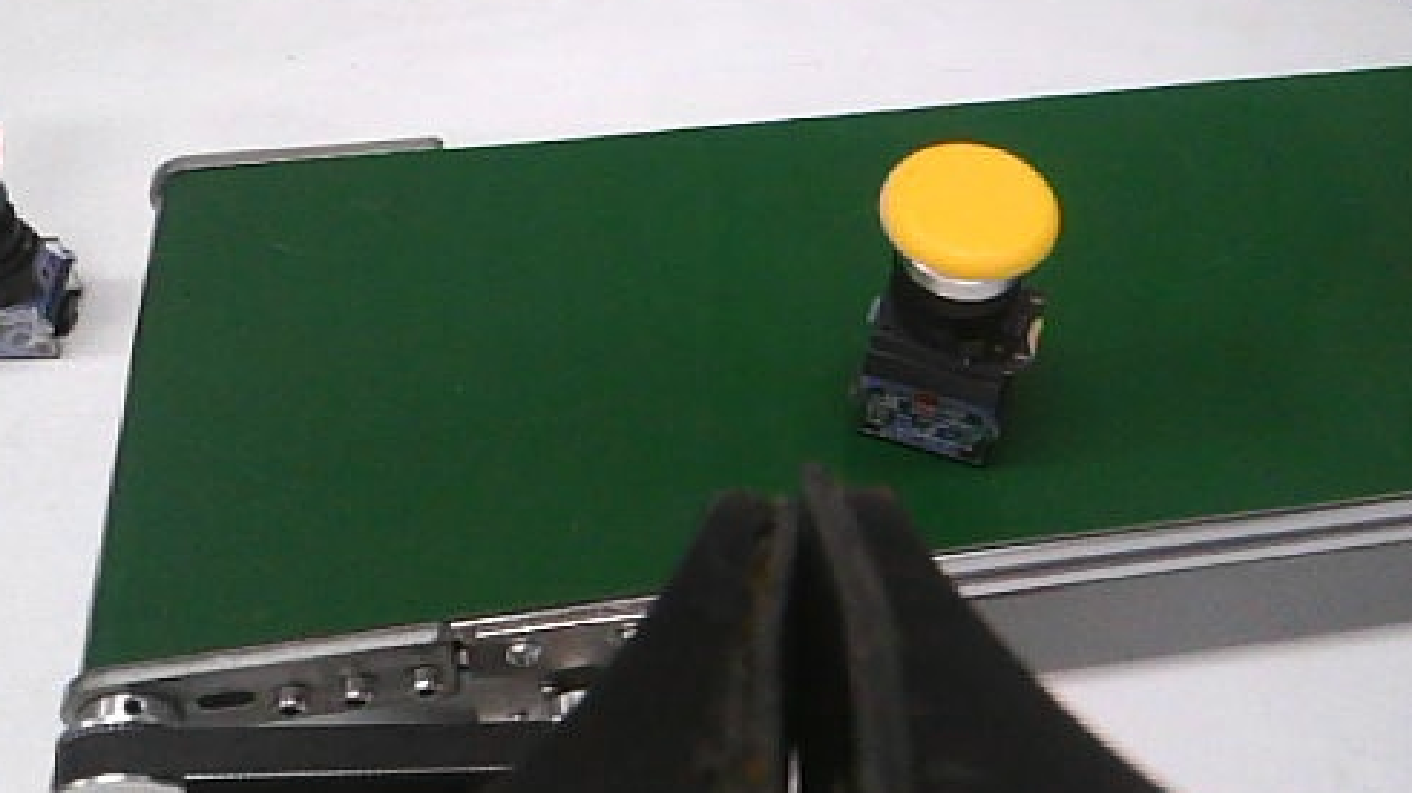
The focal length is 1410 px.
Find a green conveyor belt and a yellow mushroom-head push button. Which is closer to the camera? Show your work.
Green conveyor belt: at (447, 383), depth ≈ 35.3 cm
Yellow mushroom-head push button: at (970, 216), depth ≈ 29.5 cm
Compare the depths: 29.5 < 35.3
Answer: yellow mushroom-head push button
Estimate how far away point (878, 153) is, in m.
0.411
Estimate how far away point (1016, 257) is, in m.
0.290
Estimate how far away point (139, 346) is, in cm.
35.7
